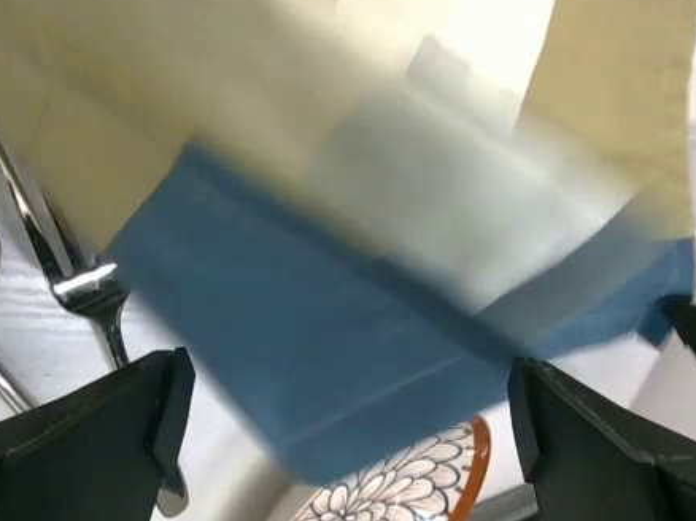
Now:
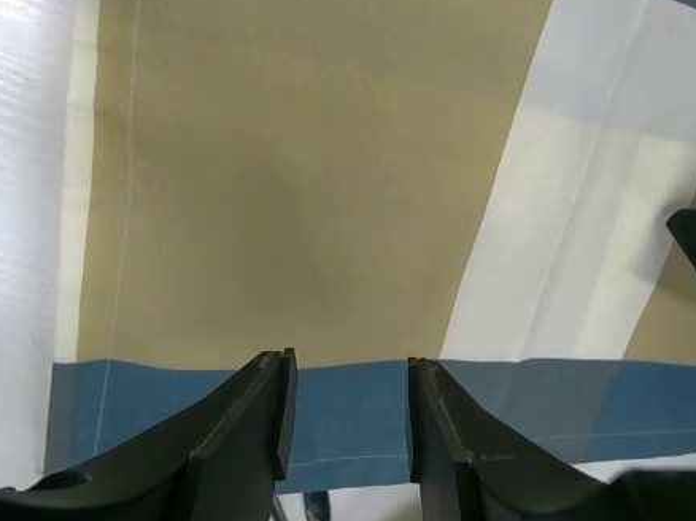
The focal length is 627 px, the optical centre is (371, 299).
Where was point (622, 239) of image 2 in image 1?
[479, 96]
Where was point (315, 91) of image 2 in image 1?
out of view
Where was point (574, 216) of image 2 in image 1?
[430, 71]
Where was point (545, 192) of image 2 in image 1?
[398, 40]
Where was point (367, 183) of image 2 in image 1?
[164, 36]
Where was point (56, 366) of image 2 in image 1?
out of view
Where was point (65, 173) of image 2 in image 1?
out of view
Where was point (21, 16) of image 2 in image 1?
out of view
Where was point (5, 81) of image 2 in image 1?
out of view
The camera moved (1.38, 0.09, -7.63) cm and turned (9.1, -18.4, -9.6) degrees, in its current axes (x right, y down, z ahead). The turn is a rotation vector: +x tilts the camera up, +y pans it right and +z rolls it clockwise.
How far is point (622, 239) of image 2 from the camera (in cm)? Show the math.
Same point in image 1: (479, 96)
Lens distortion: small
Without the rotation = (479, 96) rotated by (-9.1, 18.4, 9.6) degrees = (726, 224)
Parallax in x = 726 - 622 = 104 px
Pixels from centre = 726 - 371 = 355 px
Depth = (focal length × move right - pixels from centre × move ahead) / parallax = (627 × 1.38 - 355 × (-7.63)) / 104 = (865.26 - (-2708.65)) / 104 = 3573.91 / 104 = 34.4 cm
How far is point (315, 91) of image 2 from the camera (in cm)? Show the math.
Same point in image 1: out of view, so can't triangulate
Depth by eye ≈ 25.1 cm
